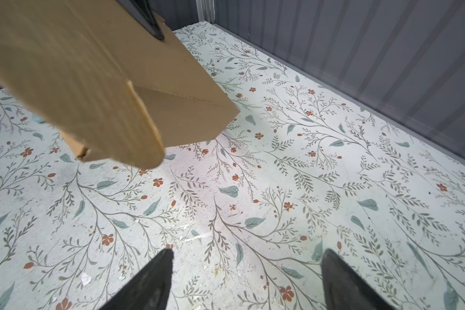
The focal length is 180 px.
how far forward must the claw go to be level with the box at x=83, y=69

Estimated 0.5 inches.

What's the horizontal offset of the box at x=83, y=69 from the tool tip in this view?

Maybe 2.5 inches left.

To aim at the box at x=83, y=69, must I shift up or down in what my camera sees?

In the picture, up.

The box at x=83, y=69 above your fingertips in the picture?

Yes.

